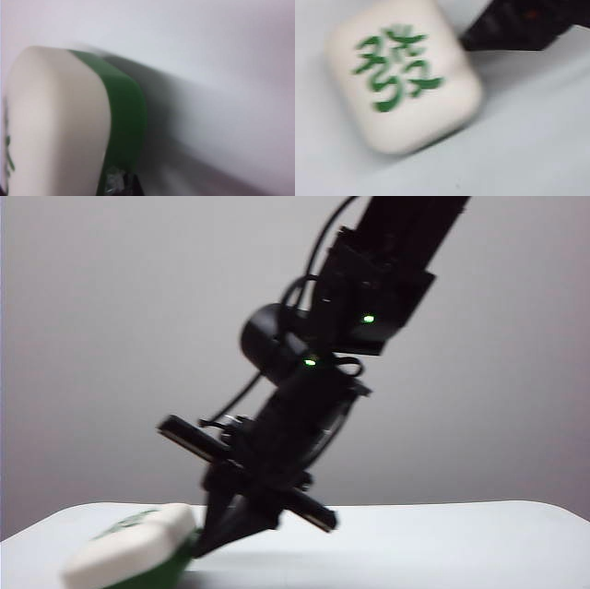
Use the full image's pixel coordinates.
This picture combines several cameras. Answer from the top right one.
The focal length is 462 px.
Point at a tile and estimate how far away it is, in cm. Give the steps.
Location: (402, 68)
Opposite edges: (368, 7), (437, 139)
Apparent size = √((437 - 368)² + (139 - 7)²) = 149 px
Physical size ≈ 10.3 cm
Distance = focal length · physical size / apparent size = 462 · 10.3 / 149 = 31.9 cm
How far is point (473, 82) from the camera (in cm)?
32.4
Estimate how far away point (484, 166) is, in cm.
36.6
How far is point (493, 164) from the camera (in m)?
0.368
